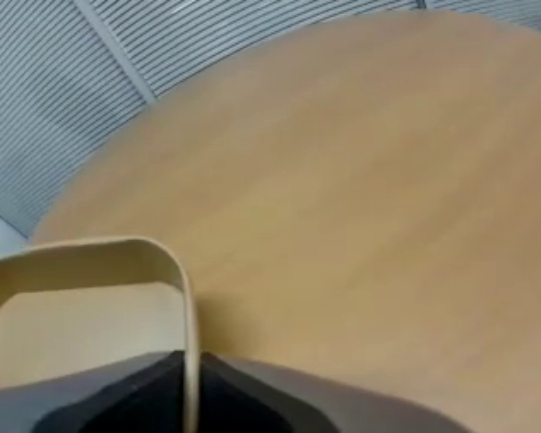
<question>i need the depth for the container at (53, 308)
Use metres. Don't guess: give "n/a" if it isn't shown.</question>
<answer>0.115</answer>
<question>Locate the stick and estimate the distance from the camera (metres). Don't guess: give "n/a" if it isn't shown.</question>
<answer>n/a</answer>
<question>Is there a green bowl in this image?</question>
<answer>No.</answer>
